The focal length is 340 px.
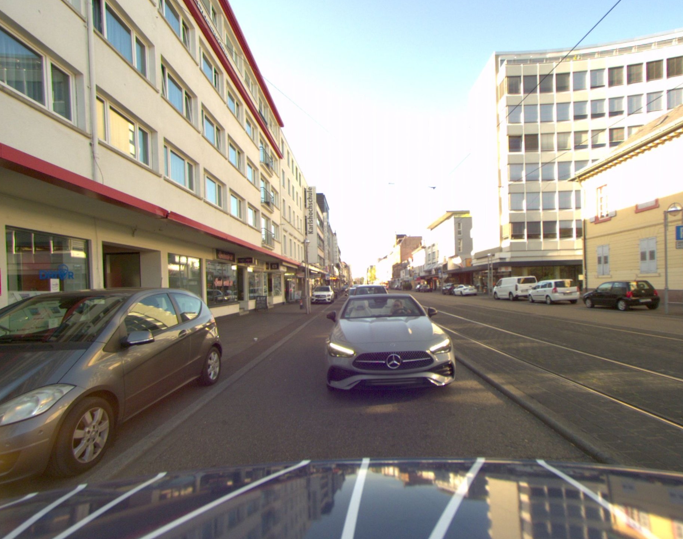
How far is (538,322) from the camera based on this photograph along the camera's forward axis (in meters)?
12.0

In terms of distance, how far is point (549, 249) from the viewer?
35.6 metres

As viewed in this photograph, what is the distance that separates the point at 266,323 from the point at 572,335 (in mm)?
12058

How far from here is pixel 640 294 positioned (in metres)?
14.7

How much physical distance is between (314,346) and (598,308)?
661 inches

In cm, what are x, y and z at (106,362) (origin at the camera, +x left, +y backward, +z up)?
(228, -346, -92)

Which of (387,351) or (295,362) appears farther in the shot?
(295,362)

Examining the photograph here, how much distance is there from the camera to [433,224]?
246 feet

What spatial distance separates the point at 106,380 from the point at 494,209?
4266 cm

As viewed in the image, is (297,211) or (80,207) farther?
(297,211)

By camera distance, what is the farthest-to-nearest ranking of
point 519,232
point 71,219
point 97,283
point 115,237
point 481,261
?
point 481,261, point 519,232, point 115,237, point 97,283, point 71,219

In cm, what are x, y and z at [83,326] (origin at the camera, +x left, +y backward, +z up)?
(340, -477, -78)

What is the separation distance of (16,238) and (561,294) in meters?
24.0

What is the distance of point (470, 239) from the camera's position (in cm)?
5629

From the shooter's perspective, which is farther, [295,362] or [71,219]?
[71,219]

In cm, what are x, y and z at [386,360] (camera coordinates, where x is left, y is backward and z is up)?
(-58, -417, -114)

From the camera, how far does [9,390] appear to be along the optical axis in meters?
2.83

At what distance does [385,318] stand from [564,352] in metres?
4.00

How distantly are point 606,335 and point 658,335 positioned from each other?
6.03ft

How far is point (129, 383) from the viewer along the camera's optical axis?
140 inches

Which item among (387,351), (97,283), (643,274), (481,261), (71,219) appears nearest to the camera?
(387,351)

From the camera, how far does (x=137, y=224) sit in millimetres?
9170

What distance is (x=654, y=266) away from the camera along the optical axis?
17.7 meters
